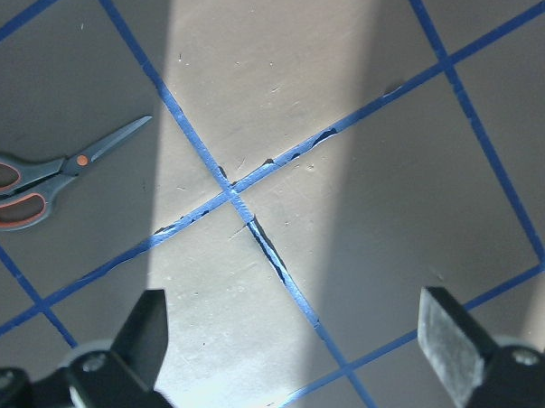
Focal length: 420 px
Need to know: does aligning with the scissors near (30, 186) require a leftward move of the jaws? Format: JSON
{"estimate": true}
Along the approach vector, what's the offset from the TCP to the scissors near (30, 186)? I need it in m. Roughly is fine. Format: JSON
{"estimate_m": 0.25}
